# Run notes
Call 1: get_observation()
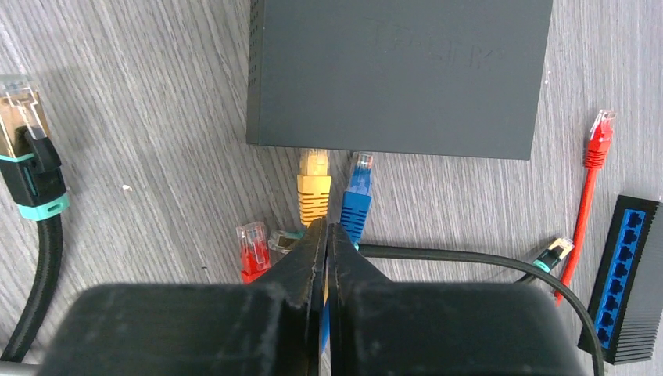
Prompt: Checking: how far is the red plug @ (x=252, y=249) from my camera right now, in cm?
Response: 15.0 cm

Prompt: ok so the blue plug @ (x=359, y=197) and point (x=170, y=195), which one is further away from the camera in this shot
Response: The blue plug @ (x=359, y=197)

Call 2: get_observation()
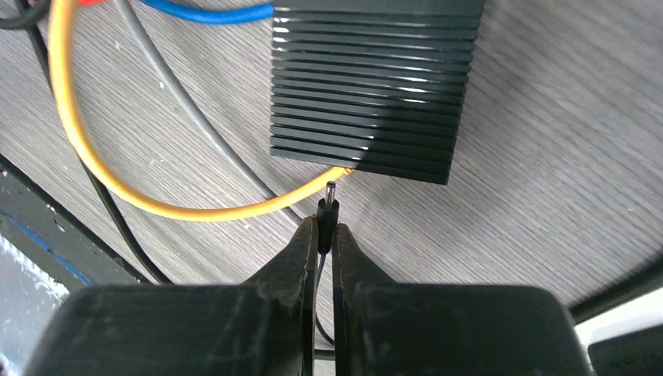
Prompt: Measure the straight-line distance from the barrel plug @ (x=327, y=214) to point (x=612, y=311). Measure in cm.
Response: 13.0 cm

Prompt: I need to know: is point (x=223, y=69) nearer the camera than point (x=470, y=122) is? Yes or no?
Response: No

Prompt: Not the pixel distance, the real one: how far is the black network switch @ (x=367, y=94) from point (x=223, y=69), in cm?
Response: 9.5 cm

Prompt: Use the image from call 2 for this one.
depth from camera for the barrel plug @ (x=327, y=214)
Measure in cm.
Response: 12.8 cm

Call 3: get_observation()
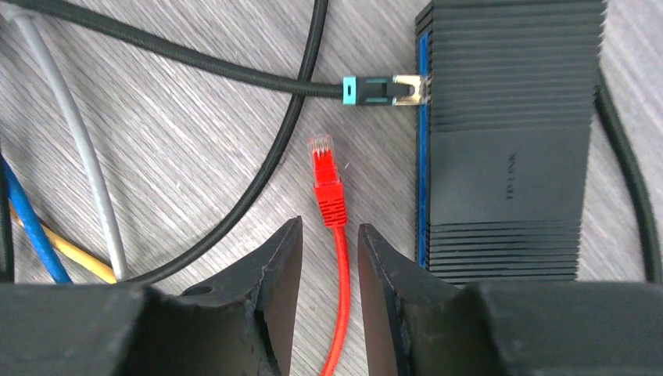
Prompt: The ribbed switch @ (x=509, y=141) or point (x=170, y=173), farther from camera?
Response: Point (x=170, y=173)

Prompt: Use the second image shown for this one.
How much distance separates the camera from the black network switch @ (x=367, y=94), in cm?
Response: 11.0 cm

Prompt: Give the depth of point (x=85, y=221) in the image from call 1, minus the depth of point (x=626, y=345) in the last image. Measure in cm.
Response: 9.8 cm

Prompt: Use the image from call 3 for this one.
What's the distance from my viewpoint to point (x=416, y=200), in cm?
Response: 16.9 cm

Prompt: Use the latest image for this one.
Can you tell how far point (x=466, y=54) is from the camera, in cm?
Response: 13.0 cm

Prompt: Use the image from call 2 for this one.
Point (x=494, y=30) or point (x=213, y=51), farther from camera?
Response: Point (x=213, y=51)

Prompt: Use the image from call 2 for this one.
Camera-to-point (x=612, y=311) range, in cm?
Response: 14.4 cm

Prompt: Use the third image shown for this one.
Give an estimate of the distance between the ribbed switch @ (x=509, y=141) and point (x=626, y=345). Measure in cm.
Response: 11.9 cm

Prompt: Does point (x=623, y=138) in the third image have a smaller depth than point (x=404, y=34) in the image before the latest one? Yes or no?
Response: No

